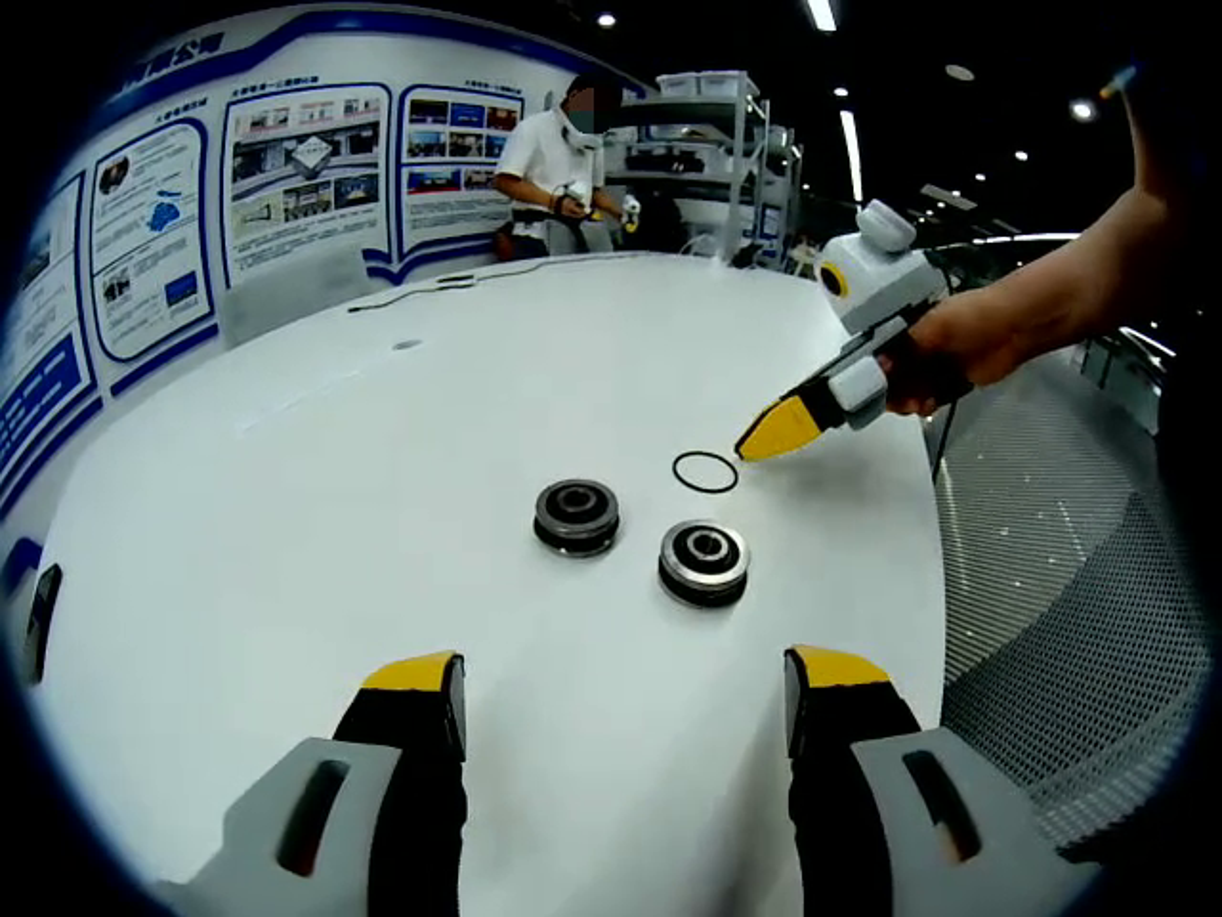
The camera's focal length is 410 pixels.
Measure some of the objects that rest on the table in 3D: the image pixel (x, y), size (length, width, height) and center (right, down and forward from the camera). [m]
black metal pulley wheel: [701, 562], [0.040, 0.038, 0.022], [0.042, 0.050, 0.180] m
black metal pulley wheel: [571, 516], [0.040, 0.038, 0.022], [-0.017, 0.031, 0.204] m

